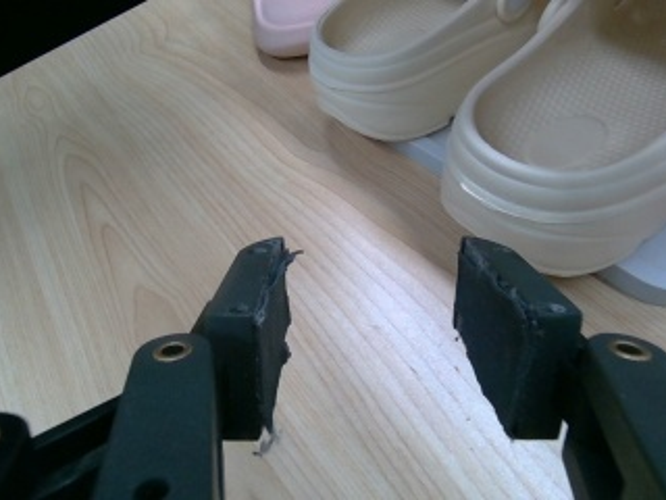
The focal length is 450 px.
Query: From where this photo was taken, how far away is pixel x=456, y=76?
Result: It's 0.231 meters away.
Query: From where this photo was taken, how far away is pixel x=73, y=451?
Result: It's 0.063 meters away.
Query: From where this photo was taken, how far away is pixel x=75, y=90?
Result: It's 0.378 meters away.
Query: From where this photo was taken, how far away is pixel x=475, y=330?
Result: It's 0.092 meters away.
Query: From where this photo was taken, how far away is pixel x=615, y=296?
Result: It's 0.190 meters away.
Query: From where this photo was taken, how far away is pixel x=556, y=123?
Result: It's 0.193 meters away.
